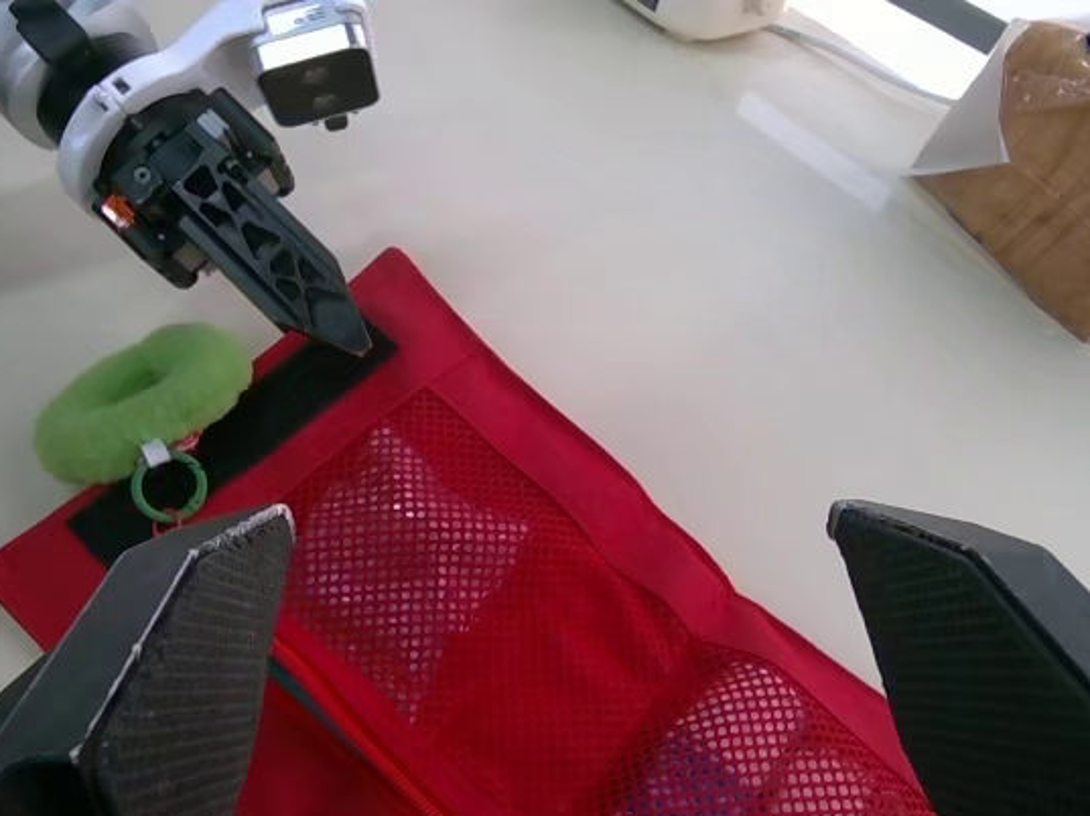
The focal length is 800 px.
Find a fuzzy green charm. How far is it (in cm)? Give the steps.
Position in the image: (179, 380)
Edges: (41, 464), (237, 341)
Apparent size = sqrt((237 - 41)**2 + (464 - 341)**2) = 231 px
True size ~ 8.0 cm
Distance = focal length * true size / apparent size = 800 * 8.0 / 231 = 27.7 cm
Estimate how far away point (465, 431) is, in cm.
31.5
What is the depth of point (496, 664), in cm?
26.7
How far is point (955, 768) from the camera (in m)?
0.08
